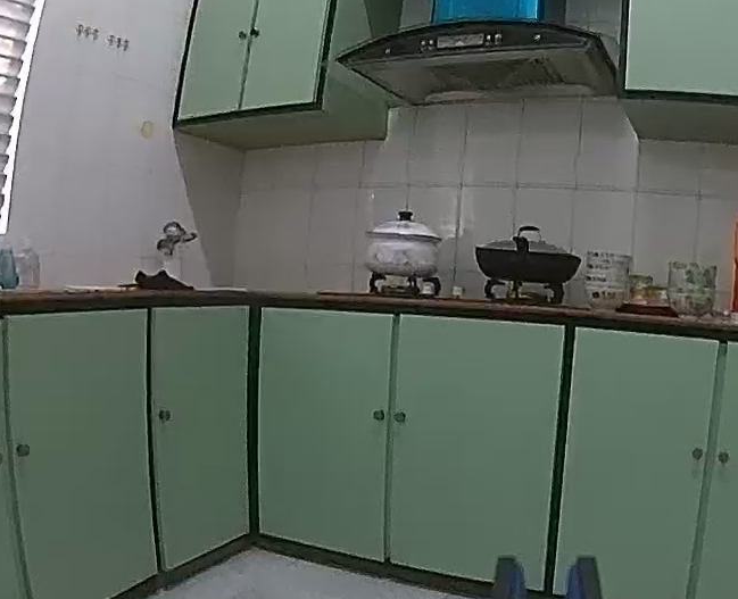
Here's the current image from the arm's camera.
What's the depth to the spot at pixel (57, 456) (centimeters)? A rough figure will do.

143 cm

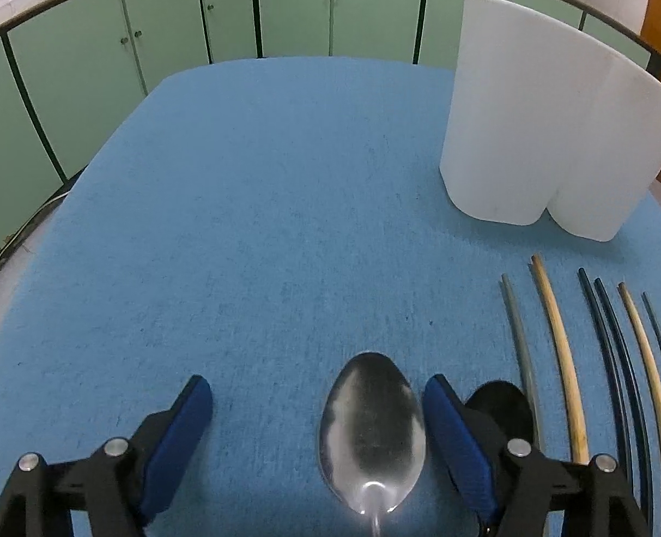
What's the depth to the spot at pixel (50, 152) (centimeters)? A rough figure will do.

85 cm

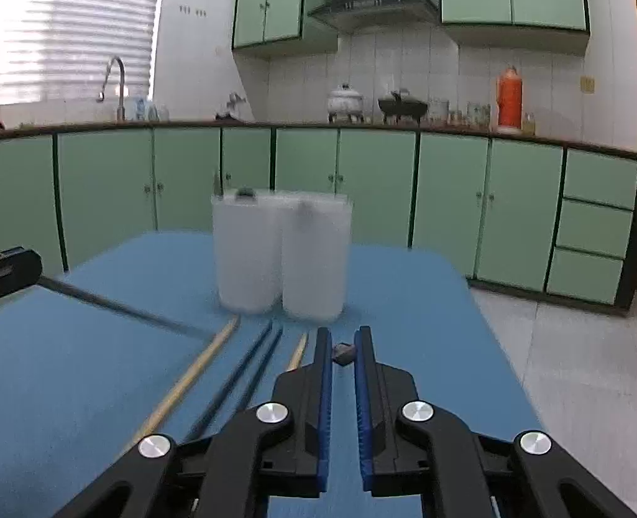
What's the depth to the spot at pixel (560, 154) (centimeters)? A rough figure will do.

142 cm

